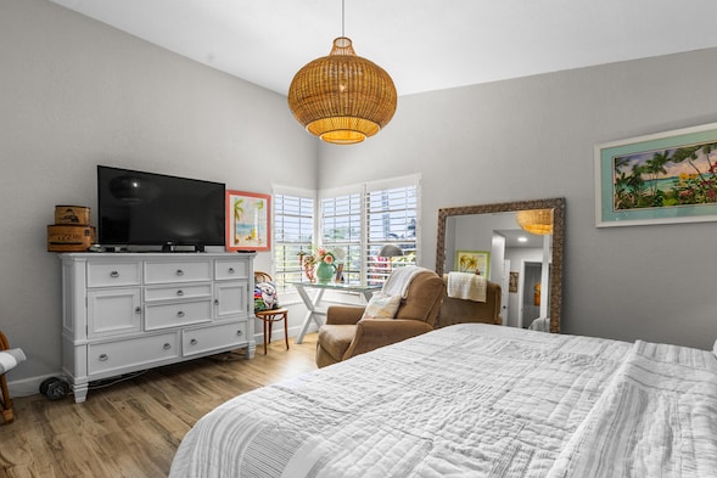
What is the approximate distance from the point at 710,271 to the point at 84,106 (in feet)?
16.4

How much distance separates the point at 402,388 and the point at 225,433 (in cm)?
58

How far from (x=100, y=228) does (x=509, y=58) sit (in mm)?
3692

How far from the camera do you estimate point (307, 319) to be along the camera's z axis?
15.0ft

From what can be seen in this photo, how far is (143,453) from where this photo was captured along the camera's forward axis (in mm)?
2097

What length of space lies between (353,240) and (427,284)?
186 centimetres

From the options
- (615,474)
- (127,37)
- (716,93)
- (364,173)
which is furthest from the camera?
(364,173)

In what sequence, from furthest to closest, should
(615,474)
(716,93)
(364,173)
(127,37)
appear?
(364,173), (127,37), (716,93), (615,474)

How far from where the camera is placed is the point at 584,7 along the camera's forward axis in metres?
2.52

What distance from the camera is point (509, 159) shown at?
359 cm

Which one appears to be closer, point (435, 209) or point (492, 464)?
point (492, 464)

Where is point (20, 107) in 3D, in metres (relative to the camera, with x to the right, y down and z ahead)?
(-2.56, -0.99, 2.94)

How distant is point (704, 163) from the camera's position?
2.65 meters

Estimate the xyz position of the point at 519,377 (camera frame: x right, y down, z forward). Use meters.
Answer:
(0.61, 0.52, 1.42)

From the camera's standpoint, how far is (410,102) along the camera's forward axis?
14.2 feet

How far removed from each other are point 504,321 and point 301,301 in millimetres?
2557

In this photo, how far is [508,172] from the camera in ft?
11.8

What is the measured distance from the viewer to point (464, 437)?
0.98m

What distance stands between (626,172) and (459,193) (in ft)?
4.70

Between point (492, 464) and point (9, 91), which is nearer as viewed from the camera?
point (492, 464)

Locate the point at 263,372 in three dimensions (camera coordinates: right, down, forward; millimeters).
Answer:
(-856, 1212, 3444)

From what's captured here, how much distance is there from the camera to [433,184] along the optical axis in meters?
4.11

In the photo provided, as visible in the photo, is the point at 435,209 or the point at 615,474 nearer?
the point at 615,474
